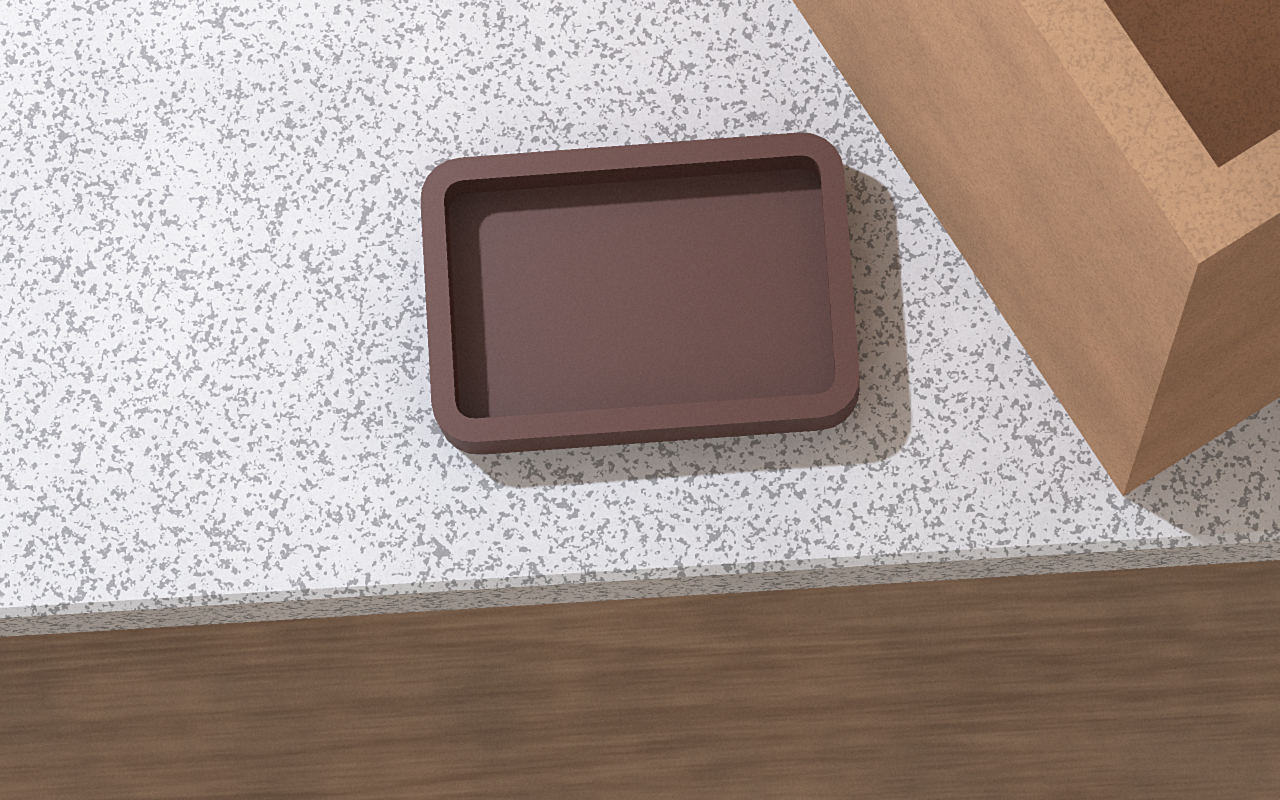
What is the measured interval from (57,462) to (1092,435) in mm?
228

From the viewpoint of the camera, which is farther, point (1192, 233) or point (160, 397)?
point (160, 397)

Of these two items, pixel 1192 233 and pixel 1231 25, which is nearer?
pixel 1192 233

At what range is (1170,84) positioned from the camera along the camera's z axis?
96.7cm

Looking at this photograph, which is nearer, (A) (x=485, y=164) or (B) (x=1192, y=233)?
(B) (x=1192, y=233)

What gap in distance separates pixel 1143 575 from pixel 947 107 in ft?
2.825

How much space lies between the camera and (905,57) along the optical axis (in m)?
0.885

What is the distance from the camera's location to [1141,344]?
827mm

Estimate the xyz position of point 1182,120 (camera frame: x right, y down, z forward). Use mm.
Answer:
(92, -48, 742)

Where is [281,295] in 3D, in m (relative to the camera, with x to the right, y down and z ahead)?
(-0.080, -0.023, 0.970)

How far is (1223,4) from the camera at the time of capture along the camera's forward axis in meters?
0.970

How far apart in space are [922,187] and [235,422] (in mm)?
160

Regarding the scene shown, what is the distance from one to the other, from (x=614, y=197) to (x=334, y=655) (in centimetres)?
77.8

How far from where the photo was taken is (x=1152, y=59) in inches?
38.11

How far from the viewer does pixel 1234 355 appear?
2.813 feet

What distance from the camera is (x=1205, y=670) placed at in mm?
1705

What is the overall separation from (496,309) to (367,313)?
0.029 meters

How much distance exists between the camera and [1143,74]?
2.440ft

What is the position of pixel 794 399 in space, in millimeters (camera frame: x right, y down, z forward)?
(33, 0, 945)

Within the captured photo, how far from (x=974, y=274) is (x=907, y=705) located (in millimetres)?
760

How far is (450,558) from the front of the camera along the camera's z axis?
0.957 m
